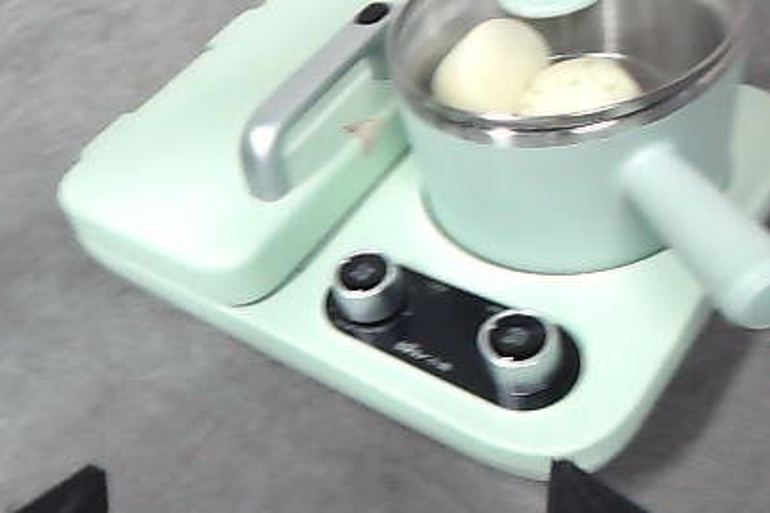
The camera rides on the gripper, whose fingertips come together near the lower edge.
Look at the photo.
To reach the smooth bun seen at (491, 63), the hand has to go right.
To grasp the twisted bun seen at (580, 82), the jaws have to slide right.
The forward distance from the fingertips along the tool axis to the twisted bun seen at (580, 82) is 30 centimeters.
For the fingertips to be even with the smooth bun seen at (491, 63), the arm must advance 33 centimeters.
